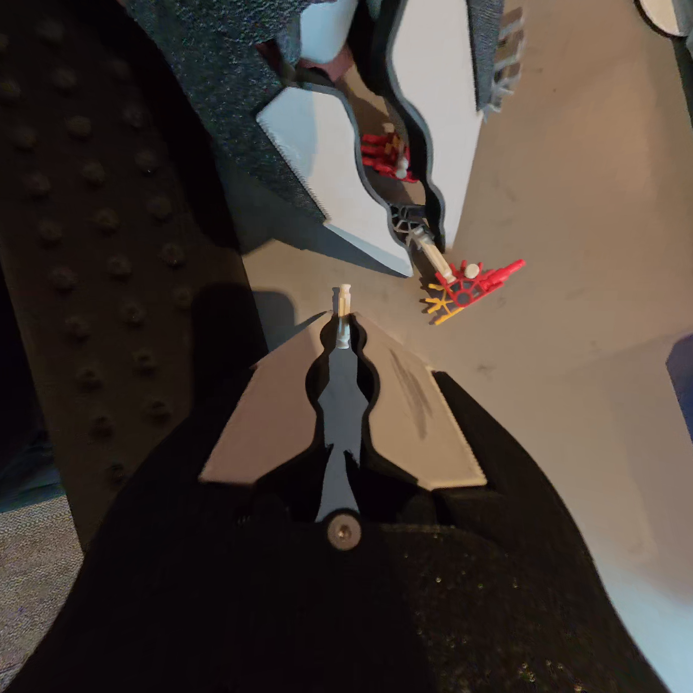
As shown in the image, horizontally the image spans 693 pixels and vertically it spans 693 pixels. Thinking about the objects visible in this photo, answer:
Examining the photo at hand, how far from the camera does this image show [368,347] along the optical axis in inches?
4.25

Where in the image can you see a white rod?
[343, 304]

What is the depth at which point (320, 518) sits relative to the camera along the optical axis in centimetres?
15.4

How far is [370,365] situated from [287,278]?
0.084 m

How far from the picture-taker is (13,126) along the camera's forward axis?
0.126 metres

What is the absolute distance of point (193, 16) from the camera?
0.068 meters

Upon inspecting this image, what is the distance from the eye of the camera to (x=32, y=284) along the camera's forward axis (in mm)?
125

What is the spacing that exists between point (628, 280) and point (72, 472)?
1.042ft

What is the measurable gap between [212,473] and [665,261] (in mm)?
280

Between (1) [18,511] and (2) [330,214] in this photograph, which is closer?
(2) [330,214]

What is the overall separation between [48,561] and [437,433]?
118.6cm

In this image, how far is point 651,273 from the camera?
0.187 m

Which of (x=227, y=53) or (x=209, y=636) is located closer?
(x=209, y=636)

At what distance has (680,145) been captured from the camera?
0.195 m

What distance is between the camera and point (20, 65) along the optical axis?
0.418 feet

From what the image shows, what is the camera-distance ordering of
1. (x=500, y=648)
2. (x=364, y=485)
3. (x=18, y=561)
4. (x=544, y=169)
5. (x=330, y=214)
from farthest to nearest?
1. (x=18, y=561)
2. (x=544, y=169)
3. (x=364, y=485)
4. (x=330, y=214)
5. (x=500, y=648)

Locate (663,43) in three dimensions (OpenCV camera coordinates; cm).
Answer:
(21.5, -20.5, 19.7)

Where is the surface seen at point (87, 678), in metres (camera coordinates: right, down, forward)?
(-0.033, 0.042, 0.037)
